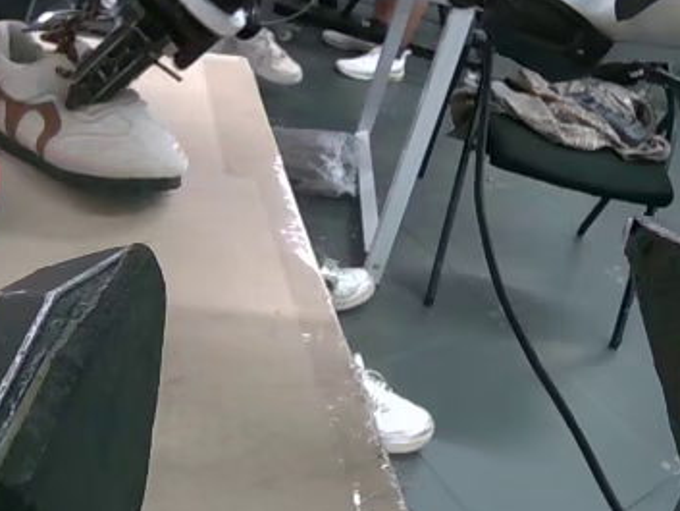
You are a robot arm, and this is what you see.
Pixel x=226, y=114 has a depth from the camera of 0.55 meters.
Pixel x=26, y=211 has a depth from the camera of 0.41 meters.
Pixel x=16, y=159 has a depth from the camera of 0.44 meters.
Pixel x=47, y=417 has a depth from the camera of 0.06 meters.
Pixel x=226, y=166 has a depth from the camera of 0.49 meters.
Pixel x=99, y=2 has a depth from the camera of 0.42 meters.
